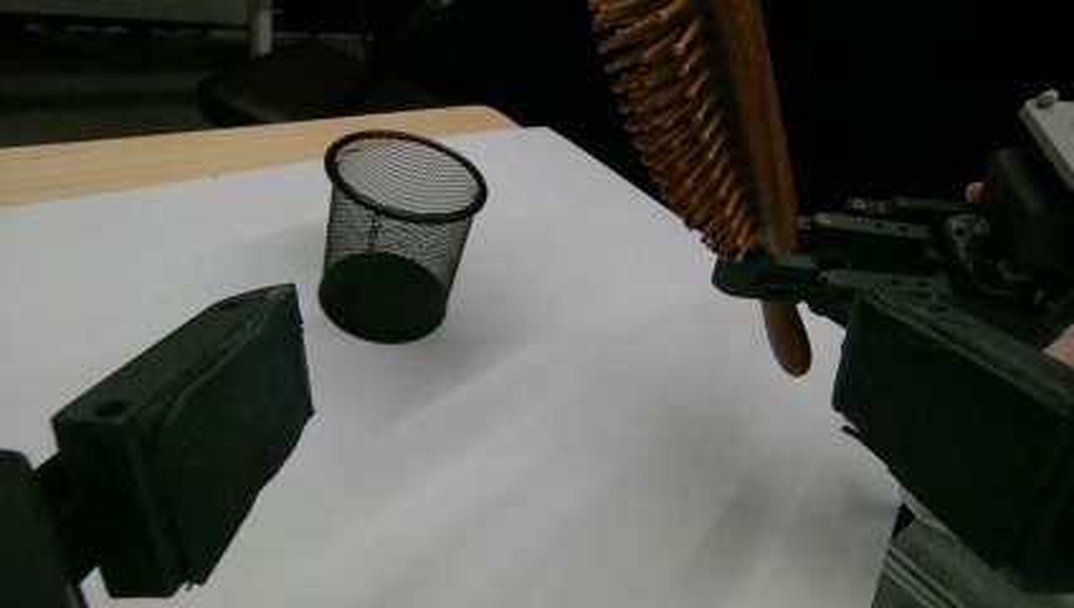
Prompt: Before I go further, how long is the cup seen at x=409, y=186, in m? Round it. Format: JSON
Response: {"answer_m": 0.13}

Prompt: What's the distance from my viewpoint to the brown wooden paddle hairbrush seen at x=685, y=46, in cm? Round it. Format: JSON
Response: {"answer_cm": 16}

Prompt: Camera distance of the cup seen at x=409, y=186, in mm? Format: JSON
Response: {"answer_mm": 352}

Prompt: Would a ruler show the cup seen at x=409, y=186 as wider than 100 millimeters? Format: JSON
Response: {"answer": false}

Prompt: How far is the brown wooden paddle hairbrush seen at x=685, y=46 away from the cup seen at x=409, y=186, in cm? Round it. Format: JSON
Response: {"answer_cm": 23}

